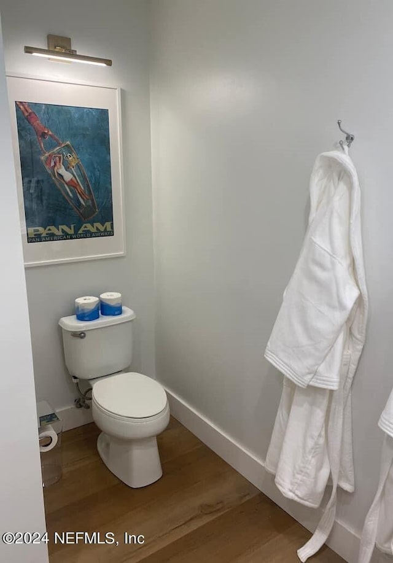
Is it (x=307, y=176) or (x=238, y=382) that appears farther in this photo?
(x=238, y=382)

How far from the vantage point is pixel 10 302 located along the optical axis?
129 cm

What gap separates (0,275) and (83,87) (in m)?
1.40

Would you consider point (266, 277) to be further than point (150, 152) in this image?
No

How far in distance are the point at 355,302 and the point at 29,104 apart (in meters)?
1.79

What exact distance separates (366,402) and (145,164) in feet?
5.86

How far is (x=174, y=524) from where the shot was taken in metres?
1.92

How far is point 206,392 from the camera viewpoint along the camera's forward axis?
2.43 metres

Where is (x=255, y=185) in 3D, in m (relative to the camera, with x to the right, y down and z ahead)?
(0.26, -0.43, 1.88)

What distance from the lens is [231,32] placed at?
1.87 m

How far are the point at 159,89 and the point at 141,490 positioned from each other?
84.4 inches

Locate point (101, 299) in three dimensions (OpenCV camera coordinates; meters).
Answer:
(-0.54, 0.11, 2.43)

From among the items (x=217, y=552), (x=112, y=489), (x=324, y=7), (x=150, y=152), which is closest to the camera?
(x=324, y=7)

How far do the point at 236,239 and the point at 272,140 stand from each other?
49cm

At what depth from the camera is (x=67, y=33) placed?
2146 mm

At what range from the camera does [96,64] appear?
2182 millimetres

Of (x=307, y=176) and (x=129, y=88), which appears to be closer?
(x=307, y=176)

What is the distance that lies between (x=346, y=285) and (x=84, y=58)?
163cm

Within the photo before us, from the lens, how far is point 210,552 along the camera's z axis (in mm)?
1779

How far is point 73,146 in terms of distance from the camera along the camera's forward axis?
7.43 feet

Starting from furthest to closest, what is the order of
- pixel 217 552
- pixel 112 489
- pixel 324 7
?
pixel 112 489 → pixel 217 552 → pixel 324 7

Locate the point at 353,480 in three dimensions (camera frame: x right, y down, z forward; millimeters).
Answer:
(602, 763, 1635)

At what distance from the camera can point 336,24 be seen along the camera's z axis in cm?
145
